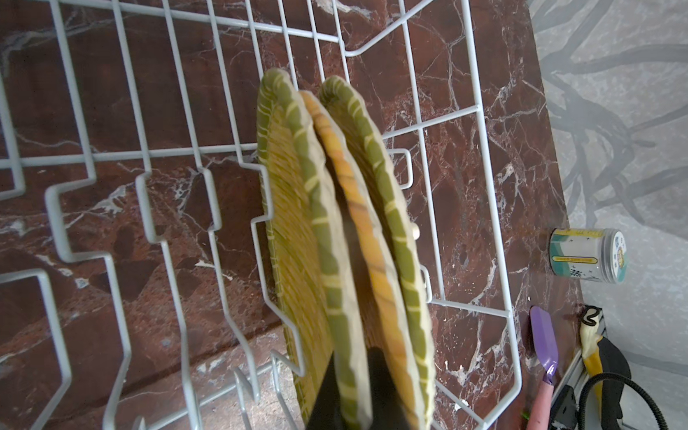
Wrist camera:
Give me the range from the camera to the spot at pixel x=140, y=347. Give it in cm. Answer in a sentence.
The distance between the lens and the spot at pixel x=140, y=347 is 18.6 centimetres.

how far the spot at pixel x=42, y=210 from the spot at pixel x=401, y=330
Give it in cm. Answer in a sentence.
The vector from the spot at pixel x=42, y=210 to the spot at pixel x=401, y=330 has a length of 20.6 centimetres.

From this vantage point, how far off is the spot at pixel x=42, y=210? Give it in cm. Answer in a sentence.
From the lens, the spot at pixel x=42, y=210 is about 16.4 centimetres away.

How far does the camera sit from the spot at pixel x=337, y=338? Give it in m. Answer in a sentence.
From the viewpoint of this photo, the spot at pixel x=337, y=338 is 0.064 metres away.

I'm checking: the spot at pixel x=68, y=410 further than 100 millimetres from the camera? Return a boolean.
True

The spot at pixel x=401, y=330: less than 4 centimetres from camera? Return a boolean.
False

